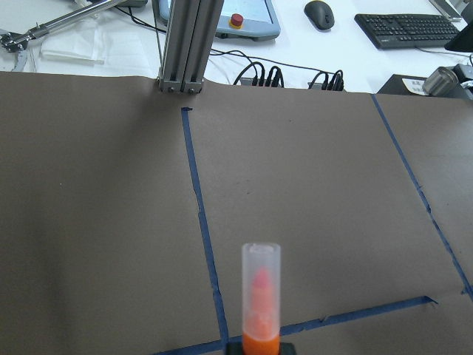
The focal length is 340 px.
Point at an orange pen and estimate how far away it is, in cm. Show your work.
Position in the image: (261, 296)
Edges: (242, 299), (279, 299)
Span in pixels = 279 − 242 = 37 px
Real span ≈ 1.5 cm
Distance from the camera = focal length × real span ÷ span in pixels = 340 × 1.5 ÷ 37 = 13.8 cm
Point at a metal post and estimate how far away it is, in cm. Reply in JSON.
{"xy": [183, 44], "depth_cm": 47.5}
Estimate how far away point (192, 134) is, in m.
0.521
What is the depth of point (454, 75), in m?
0.815
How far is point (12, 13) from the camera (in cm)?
67.6
